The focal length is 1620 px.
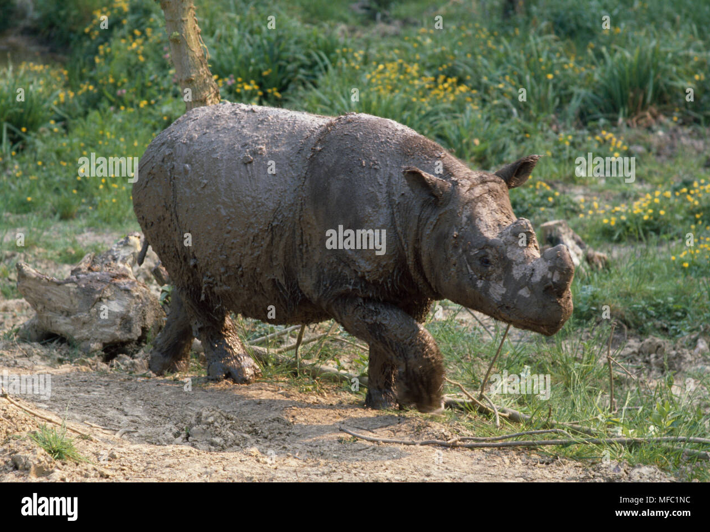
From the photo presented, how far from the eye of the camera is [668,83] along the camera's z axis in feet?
71.0

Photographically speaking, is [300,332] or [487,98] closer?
[300,332]

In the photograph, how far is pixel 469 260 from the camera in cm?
859

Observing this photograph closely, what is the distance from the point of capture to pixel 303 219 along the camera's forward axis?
31.7 feet

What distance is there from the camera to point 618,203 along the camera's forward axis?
59.9 ft

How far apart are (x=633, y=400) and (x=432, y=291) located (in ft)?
9.32

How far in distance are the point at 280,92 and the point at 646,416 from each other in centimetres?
1324

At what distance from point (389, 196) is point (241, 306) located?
174 cm

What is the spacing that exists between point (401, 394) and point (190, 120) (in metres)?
2.69

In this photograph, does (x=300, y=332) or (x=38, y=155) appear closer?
(x=300, y=332)

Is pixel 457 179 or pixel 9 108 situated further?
pixel 9 108

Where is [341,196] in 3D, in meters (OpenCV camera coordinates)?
(-0.08, -0.40, 9.37)

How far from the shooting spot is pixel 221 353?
36.9 ft

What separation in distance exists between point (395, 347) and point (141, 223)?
2.74 meters

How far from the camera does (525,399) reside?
1091 cm

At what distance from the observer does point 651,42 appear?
73.0 ft

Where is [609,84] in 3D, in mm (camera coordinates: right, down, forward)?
(3388, -2415, 21639)

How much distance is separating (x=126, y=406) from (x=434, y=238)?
2.23 meters

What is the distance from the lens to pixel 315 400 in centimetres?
1061

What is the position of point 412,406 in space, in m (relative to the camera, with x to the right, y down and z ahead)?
(0.35, 0.85, 9.83)
